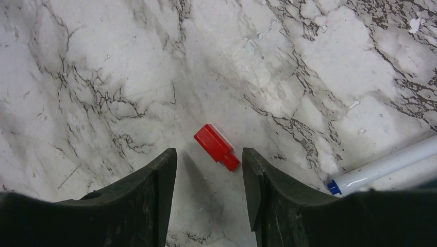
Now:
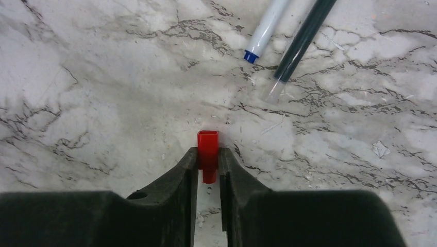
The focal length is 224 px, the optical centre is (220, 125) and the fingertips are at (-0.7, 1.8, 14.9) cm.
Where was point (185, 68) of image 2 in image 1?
[271, 156]
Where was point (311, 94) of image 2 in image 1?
out of view
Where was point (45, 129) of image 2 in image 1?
[121, 118]
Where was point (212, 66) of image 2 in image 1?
[295, 170]
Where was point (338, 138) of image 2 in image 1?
out of view
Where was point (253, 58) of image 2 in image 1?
[336, 191]
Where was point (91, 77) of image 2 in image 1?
[189, 108]
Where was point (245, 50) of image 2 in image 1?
[332, 180]
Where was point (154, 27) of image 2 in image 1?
[269, 108]
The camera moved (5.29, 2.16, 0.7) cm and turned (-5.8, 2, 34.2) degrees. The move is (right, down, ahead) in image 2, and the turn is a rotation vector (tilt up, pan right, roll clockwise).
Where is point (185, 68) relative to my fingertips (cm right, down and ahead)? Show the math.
In image 1: (271, 156)
Lens distortion: small
With the camera's turn undone = (271, 156) rotated by (5.8, -2, -34.2) degrees = (265, 103)
Disparity in x = 265 - 185 = 80 px
Pixels from centre = 265 - 220 = 45 px
Depth = (focal length * move right - pixels from centre * move ahead) / disparity = (224 * 5.29 - 45 * 0.7) / 80 = (1184.96 - 31.5) / 80 = 1153.46 / 80 = 14.4 cm
Right of the camera = (x - centre x) * depth / focal length = (185 - 220) * 14.4 / 224 = -2.2 cm
Down from the camera = (y - centre y) * depth / focal length = (68 - 125) * 14.4 / 224 = -3.7 cm
From the fingertips = (right, down, depth) - fingertips = (-2.2, -3.7, 14.4) - (-0.7, 1.8, 14.9) = (-1.5, -5.5, -0.5) cm
Would the fingertips close on that exact spot? no
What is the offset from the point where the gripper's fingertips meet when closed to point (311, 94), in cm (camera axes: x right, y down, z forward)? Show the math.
In image 1: out of view, so can't triangulate
Depth by eye: about 13.8 cm
Right of the camera = (x - centre x) * depth / focal length = (311 - 220) * 13.8 / 224 = 5.6 cm
Down from the camera = (y - centre y) * depth / focal length = (94 - 125) * 13.8 / 224 = -1.9 cm
From the fingertips = (right, down, depth) - fingertips = (5.6, -1.9, 13.8) - (-0.7, 1.8, 14.9) = (6.3, -3.7, -1.1) cm
Would the fingertips close on that exact spot? no
